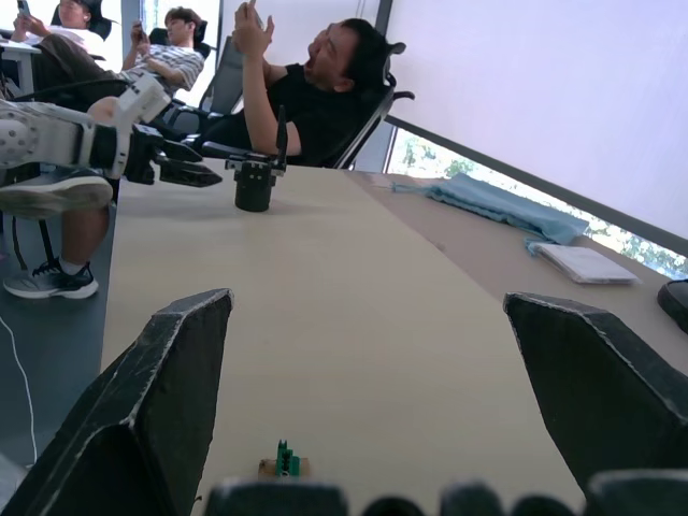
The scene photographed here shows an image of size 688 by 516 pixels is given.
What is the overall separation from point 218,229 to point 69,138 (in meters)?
0.170

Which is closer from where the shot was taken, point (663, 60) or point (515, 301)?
point (515, 301)

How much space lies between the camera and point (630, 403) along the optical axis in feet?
0.212

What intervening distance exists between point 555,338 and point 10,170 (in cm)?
45.5

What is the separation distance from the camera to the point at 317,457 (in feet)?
0.800

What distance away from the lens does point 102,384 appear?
6.1cm

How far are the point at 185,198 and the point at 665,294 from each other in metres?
0.640

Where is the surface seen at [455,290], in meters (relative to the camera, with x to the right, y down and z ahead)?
(0.123, 0.035, 0.476)

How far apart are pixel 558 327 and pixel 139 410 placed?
7.4cm

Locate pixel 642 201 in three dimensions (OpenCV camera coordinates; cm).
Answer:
(59.6, -11.8, 84.3)

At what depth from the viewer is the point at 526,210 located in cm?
76.3

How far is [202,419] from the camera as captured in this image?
0.082 m

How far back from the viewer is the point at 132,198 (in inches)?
19.83

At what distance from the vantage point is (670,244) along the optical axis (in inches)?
31.12

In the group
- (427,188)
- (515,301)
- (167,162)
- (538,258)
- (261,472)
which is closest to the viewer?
(515,301)

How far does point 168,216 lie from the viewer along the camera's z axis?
0.482 m

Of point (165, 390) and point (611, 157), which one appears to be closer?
point (165, 390)

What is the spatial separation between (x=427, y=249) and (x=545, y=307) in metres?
0.484

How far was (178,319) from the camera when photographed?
0.240 ft

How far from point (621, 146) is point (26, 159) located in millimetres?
1025

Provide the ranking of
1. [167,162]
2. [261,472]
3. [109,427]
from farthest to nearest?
1. [167,162]
2. [261,472]
3. [109,427]

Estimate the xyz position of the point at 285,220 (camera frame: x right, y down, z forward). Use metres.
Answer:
(-0.080, -0.051, 0.558)

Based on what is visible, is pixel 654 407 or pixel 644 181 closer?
pixel 654 407
